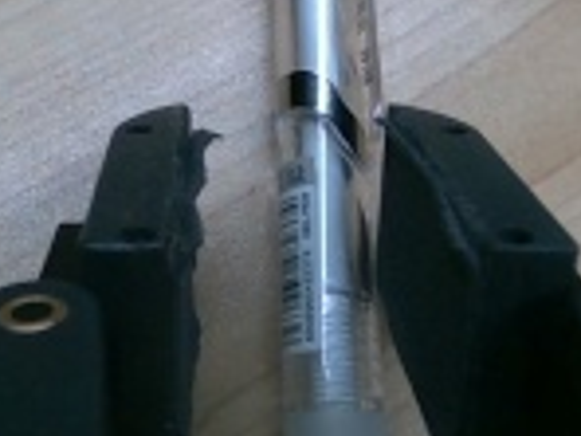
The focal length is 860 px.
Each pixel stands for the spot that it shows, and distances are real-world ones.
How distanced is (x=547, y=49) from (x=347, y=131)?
51mm

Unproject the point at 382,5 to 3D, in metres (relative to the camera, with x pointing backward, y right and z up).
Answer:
(-0.131, 0.014, 0.033)

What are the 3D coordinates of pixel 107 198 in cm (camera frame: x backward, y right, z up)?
(-7.9, -1.7, 0.2)

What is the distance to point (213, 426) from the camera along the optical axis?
0.106 m

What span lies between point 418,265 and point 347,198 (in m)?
0.012

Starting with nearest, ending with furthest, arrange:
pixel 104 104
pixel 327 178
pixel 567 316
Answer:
pixel 567 316 → pixel 327 178 → pixel 104 104

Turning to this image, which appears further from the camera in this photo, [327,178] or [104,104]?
[104,104]

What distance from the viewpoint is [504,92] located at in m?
0.128

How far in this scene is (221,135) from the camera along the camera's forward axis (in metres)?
0.120

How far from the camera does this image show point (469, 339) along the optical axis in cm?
7.5

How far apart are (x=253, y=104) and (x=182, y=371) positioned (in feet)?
0.172

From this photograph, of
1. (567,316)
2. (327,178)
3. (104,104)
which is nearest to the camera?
(567,316)

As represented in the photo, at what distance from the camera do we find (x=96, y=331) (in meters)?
0.067

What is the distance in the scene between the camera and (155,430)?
77 mm

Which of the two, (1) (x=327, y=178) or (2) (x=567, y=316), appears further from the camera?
(1) (x=327, y=178)

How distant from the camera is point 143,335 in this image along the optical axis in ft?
0.245

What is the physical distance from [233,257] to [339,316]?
2.7 cm

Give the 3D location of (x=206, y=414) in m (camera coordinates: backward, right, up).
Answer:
(-0.107, -0.011, -0.024)

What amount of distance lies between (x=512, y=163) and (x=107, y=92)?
2.30 inches

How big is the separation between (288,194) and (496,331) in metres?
0.029

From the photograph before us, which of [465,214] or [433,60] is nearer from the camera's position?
[465,214]

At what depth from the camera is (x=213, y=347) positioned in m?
0.109

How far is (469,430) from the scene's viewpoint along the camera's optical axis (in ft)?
0.255
